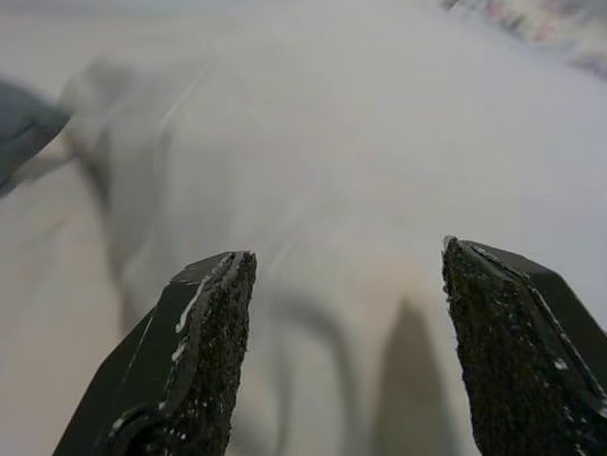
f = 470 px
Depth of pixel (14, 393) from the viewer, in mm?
That's 232 millimetres.
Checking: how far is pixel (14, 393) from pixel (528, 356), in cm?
I'd say 24.8 centimetres.
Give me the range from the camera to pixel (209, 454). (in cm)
Roughly 7.5 centimetres.
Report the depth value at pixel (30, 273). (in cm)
That's 29.1 centimetres.
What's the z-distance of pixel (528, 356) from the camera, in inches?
About 2.8 inches.
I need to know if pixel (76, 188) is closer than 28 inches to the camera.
yes
